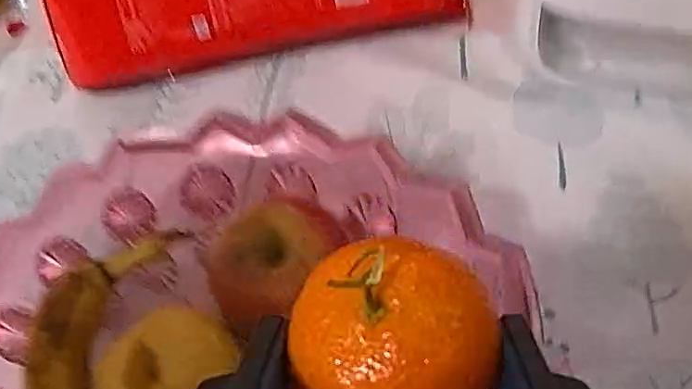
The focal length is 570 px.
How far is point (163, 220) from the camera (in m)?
0.268
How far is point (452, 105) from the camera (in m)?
0.355
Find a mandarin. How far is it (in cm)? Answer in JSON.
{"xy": [391, 339], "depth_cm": 9.9}
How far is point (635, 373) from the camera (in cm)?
24.7
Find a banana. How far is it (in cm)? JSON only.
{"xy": [72, 310], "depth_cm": 22.1}
